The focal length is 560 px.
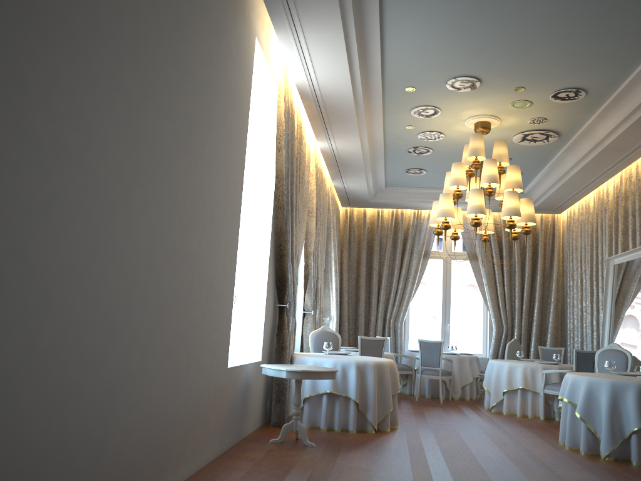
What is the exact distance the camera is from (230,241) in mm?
5024

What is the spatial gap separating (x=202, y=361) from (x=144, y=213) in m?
1.60

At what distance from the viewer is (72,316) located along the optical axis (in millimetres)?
2583

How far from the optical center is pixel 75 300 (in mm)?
2603

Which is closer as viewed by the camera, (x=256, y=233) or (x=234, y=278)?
(x=234, y=278)

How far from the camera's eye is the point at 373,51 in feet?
20.4

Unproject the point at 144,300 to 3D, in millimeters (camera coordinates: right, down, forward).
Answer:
(-1056, 358, 3328)

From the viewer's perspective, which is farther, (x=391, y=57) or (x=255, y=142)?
(x=255, y=142)

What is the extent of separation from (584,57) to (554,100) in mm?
1122

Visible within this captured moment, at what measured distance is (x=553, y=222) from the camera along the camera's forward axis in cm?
1264

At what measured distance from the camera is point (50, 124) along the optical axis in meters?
2.36

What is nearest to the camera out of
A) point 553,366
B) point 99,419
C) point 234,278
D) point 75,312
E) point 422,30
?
point 75,312

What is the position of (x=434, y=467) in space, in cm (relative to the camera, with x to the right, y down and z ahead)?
(103, 205, 501)

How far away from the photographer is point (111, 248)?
2919 mm

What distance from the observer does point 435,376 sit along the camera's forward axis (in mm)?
10040

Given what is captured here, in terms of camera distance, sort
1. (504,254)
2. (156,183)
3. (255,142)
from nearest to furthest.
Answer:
(156,183) < (255,142) < (504,254)

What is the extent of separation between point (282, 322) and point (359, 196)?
5595 millimetres

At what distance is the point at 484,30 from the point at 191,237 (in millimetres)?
3796

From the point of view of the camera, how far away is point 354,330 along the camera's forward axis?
42.2 ft

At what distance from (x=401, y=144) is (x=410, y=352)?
14.3 ft

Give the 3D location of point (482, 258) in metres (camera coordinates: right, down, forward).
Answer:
(3.66, 0.42, 12.51)

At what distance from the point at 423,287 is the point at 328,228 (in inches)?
350

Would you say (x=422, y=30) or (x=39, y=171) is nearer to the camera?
(x=39, y=171)
